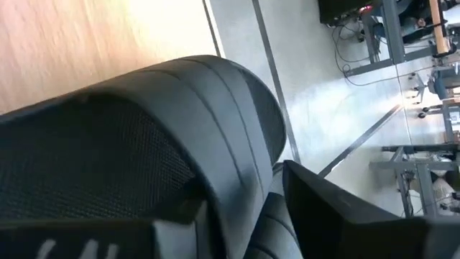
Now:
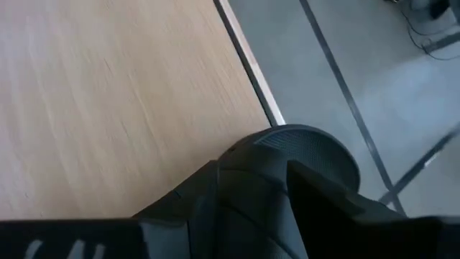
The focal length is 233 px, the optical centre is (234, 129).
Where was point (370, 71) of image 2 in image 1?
[302, 82]
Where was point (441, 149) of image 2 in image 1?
[344, 158]
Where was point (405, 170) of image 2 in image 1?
[317, 172]
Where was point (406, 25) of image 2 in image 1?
[334, 49]
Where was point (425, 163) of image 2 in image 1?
[332, 168]
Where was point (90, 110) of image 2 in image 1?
out of view
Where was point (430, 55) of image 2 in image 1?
[347, 78]
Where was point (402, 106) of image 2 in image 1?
[322, 118]
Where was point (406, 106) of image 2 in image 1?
[325, 118]
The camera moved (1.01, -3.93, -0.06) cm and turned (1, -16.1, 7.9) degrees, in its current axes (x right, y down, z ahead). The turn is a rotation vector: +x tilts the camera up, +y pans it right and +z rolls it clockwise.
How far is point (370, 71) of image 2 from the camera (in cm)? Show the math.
Same point in image 1: (302, 82)
Lens distortion: small
Without the rotation = (302, 82) rotated by (-1, 16.1, -7.9) degrees = (373, 65)
Disparity in y = 65 − 71 = -6 px, too small to triangulate
Depth by eye ≈ 181.6 cm
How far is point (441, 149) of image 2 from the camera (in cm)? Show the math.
Same point in image 1: (344, 158)
Lens distortion: small
Without the rotation = (344, 158) rotated by (-1, 16.1, -7.9) degrees = (444, 145)
Disparity in y = 145 − 149 = -4 px, too small to triangulate
Depth by eye ≈ 204.1 cm
